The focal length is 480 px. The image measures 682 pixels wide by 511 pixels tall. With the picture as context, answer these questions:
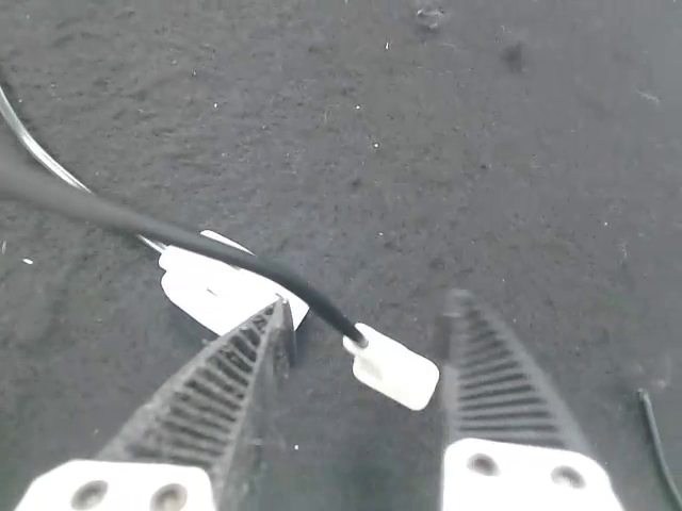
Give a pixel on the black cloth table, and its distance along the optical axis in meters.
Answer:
[513, 160], 0.242 meters

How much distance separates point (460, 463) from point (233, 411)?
0.04 metres

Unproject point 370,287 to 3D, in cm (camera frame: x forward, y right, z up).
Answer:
(20.0, 1.5, -1.6)

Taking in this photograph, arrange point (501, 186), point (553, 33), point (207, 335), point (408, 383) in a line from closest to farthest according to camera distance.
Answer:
point (408, 383) → point (207, 335) → point (501, 186) → point (553, 33)

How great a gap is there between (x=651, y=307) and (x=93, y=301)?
24.2 cm

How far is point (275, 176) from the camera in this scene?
21.0 cm

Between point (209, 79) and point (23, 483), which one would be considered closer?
point (23, 483)

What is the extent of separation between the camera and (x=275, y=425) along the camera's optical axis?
17.4 cm

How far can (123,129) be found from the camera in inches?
7.92

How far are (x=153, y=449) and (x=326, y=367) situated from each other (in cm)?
10.8

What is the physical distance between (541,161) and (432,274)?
91mm

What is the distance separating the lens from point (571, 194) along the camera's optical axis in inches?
9.55

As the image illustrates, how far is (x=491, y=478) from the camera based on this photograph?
7.4cm

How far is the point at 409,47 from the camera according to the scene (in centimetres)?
25.4

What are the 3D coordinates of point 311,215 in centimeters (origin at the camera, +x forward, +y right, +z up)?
(20.7, -1.0, 1.4)

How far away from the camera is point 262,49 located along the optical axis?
23.2 centimetres

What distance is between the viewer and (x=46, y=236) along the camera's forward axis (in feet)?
0.59

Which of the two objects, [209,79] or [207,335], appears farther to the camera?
[209,79]
